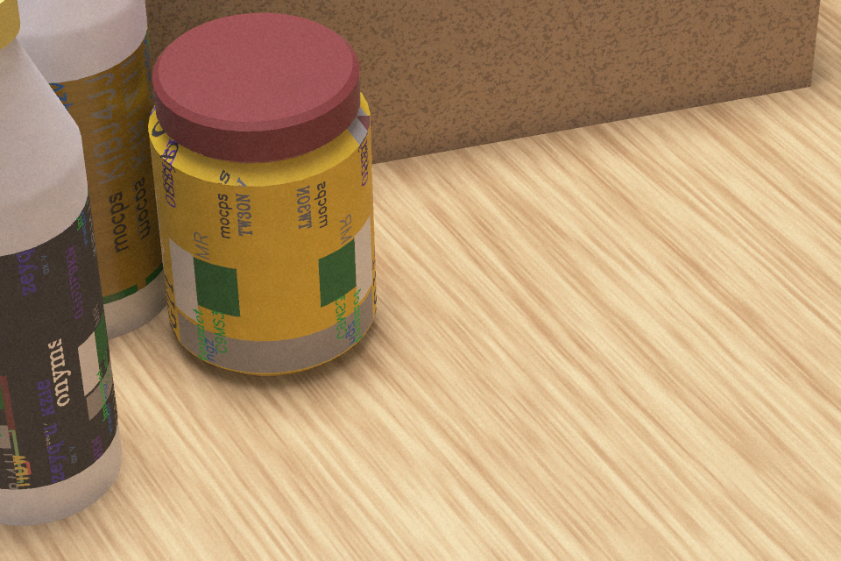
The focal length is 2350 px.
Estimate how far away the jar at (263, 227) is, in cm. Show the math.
Actual size ~ 11.3 cm
Edge pixels: (255, 13), (269, 375)
Apparent size = sqrt((269 - 255)**2 + (375 - 13)**2) = 362 px
Depth = focal length * actual size / apparent size = 2350 * 11.3 / 362 = 73.4 cm
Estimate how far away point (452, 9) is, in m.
0.804
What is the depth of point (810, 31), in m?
0.853
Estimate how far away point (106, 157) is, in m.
0.721
